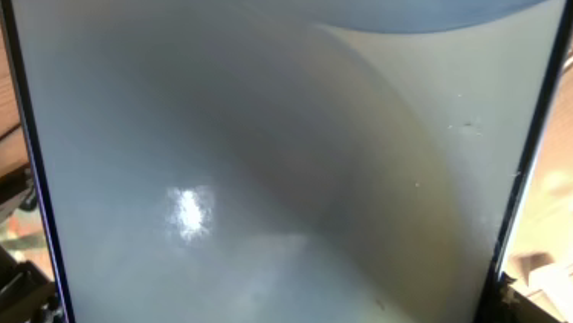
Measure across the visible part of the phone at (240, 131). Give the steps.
Real size ≈ 7.7 cm
Endpoints: (26, 131), (541, 131)
Apparent size = 541 - 26 = 515 px
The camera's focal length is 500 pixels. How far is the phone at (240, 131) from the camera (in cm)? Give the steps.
Depth = focal length × real size / apparent size = 500 × 7.7 / 515 = 7.5 cm
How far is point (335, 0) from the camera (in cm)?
6.5
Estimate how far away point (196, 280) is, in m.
0.088
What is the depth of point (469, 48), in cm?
6.7
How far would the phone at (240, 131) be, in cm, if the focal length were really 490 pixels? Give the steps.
Depth = focal length × real size / apparent size = 490 × 7.7 / 515 = 7.3 cm
